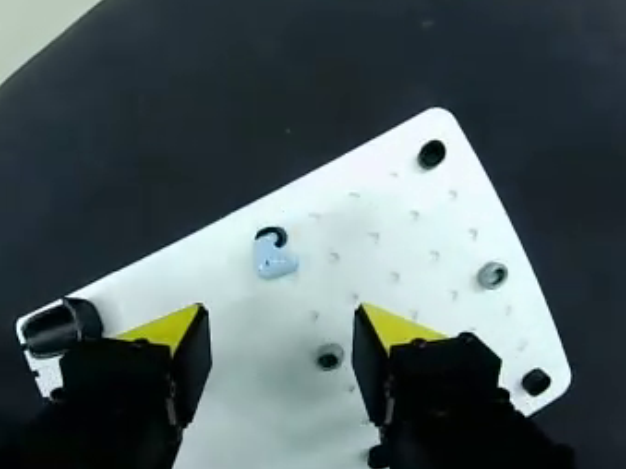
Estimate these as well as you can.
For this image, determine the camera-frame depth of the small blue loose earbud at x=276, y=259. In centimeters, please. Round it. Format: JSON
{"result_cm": 15}
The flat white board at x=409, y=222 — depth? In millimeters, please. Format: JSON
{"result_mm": 170}
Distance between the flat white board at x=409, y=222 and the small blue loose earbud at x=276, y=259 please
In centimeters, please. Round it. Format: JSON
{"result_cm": 6}
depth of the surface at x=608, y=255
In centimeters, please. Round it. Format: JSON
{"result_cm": 16}
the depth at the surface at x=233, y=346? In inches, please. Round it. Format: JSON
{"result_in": 7}
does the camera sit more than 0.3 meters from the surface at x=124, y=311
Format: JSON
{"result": false}
